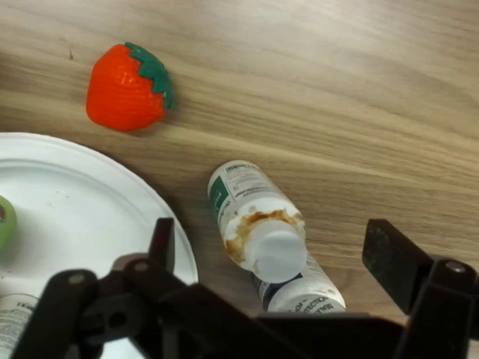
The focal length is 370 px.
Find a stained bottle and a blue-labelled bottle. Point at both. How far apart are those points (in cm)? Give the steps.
Stained bottle: at (258, 217), depth ≈ 17.6 cm
Blue-labelled bottle: at (305, 288), depth ≈ 20.7 cm
Difference across the image ≈ 5.4 cm
Depth difference = 20.7 - 17.6 = 3.1 cm
Distance = sqrt(difference across the image^2 + depth difference^2) = sqrt(5.4^2 + 3.1^2) = 6.2 cm
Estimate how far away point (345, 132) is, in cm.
24.9
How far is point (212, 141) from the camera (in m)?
0.242
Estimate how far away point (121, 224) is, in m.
0.250
